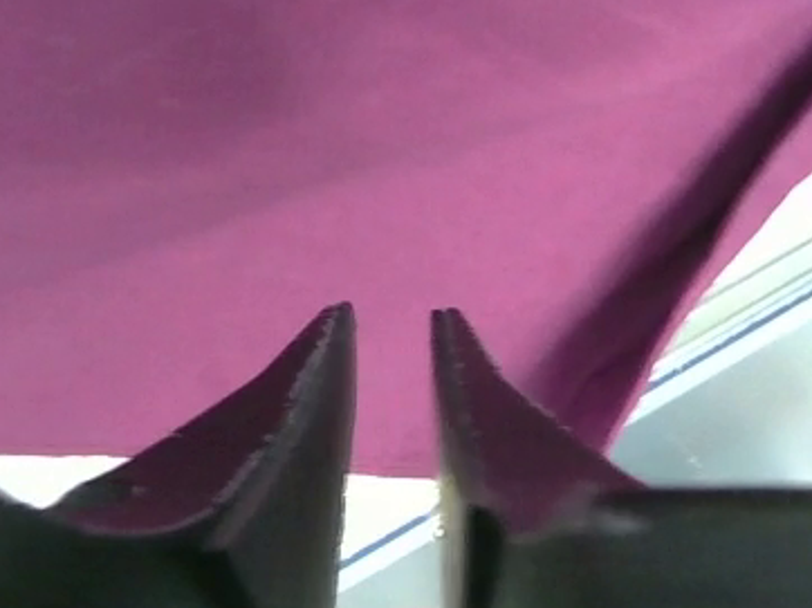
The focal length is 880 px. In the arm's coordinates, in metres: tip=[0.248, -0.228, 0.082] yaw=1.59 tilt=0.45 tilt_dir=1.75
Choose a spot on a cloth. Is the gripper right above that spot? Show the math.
Cloth: at (169, 14)
Going straight down, the gripper lands at: (284, 105)
Error right in the image: about -0.019 m
Error up in the image: about 0.028 m
Image right, in the arm's axes = (cos(yaw), sin(yaw)) = (cos(1.59), sin(1.59)) = (-0.019, 1.000)
Image up, in the arm's axes = (-sin(yaw), cos(yaw)) = (-1.000, -0.019)
Move = error right * image right + error up * image up = -0.019 * (-0.019, 1.000) + 0.028 * (-1.000, -0.019) = (-0.028, -0.020) m
Goal = tip + move = (0.248, -0.228) + (-0.028, -0.020) = (0.220, -0.248) m
Length of the move = sqrt((-0.028)^2 + (-0.020)^2) = 0.034 m
Lined up (within 0.02 m)? 0.034 >= 0.02, so no
